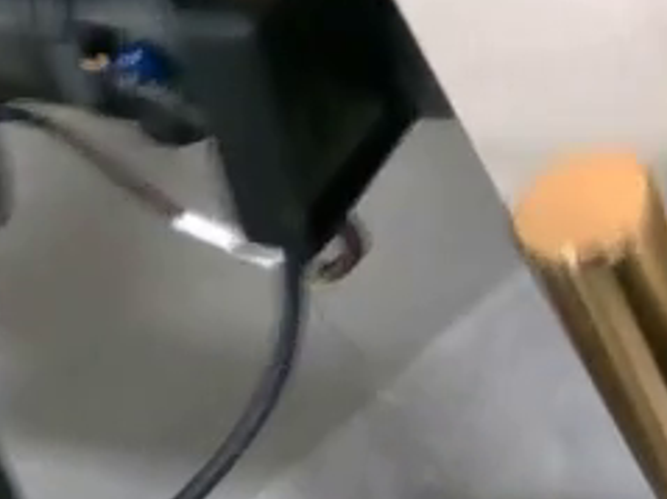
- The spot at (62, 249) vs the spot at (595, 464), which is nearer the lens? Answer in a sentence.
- Comparing the spot at (62, 249) with the spot at (595, 464), the nearer to the camera is the spot at (62, 249).
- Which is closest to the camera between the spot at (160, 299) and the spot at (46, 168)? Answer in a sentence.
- When the spot at (160, 299) and the spot at (46, 168) are compared by distance to the camera, the closer is the spot at (46, 168).
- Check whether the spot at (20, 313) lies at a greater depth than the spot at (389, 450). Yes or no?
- no
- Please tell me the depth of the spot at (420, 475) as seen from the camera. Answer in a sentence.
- The spot at (420, 475) is at a depth of 0.850 meters.
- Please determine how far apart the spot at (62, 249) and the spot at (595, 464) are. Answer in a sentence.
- Measured point to point, the spot at (62, 249) and the spot at (595, 464) are 0.471 meters apart.
